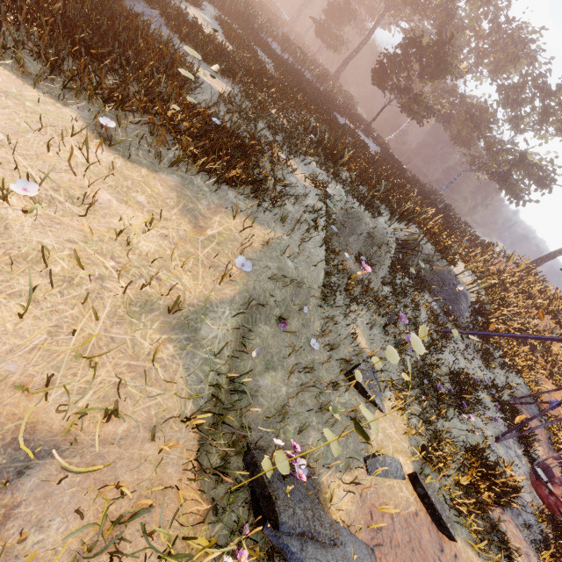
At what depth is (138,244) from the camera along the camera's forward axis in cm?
338

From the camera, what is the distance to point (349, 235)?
396 inches

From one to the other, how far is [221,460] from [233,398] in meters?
0.86

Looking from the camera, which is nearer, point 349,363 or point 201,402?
point 201,402

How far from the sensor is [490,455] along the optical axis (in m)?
7.73

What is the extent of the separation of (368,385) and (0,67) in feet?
25.6

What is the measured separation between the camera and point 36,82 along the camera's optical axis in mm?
3941

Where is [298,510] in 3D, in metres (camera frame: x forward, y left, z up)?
(3.14, -0.19, -2.56)

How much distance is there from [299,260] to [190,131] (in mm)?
3195

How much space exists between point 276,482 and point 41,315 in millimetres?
2980

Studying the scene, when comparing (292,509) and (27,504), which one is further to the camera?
(292,509)

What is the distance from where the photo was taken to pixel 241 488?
3457mm

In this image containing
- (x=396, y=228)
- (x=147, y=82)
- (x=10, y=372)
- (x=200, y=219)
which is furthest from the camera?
(x=396, y=228)

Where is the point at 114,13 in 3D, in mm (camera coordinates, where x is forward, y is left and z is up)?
(6008, 3558, 5717)

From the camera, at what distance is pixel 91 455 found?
2172 mm

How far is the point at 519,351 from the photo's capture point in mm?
16094

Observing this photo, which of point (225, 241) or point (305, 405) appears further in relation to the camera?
point (305, 405)

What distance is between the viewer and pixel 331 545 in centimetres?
345

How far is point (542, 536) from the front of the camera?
7004 millimetres

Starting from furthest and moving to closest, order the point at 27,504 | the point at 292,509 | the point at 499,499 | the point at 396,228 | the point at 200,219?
the point at 396,228 → the point at 499,499 → the point at 200,219 → the point at 292,509 → the point at 27,504

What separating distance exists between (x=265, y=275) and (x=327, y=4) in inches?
1942

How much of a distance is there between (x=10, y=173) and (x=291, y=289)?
3.91 metres

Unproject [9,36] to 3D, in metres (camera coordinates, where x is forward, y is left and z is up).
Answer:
(4.14, 4.01, 3.61)
